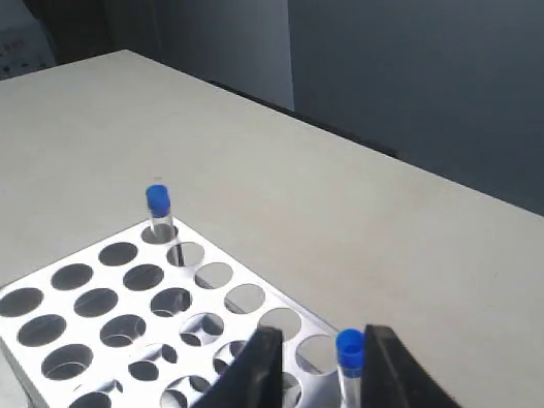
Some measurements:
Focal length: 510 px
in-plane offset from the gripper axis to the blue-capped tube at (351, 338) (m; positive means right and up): 0.010, -0.030
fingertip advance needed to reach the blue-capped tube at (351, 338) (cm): 5.7
